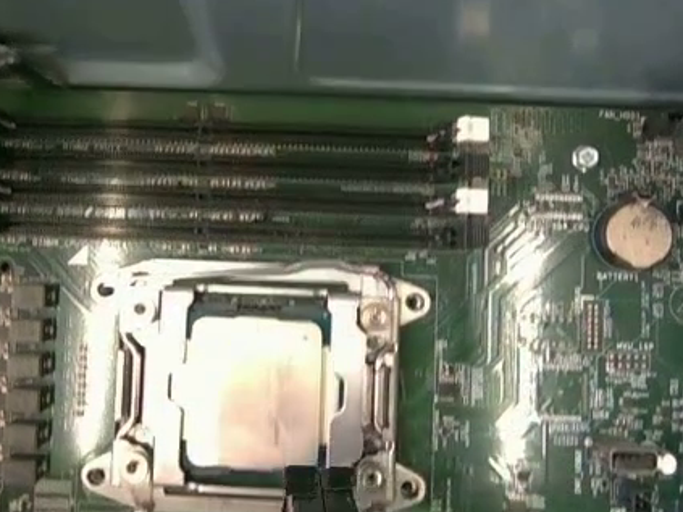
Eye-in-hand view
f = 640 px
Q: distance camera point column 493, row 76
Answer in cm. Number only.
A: 18.8
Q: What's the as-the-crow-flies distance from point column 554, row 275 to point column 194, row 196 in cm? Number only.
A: 11.3
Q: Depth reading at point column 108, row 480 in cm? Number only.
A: 18.5
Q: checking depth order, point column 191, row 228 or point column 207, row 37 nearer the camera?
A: point column 207, row 37
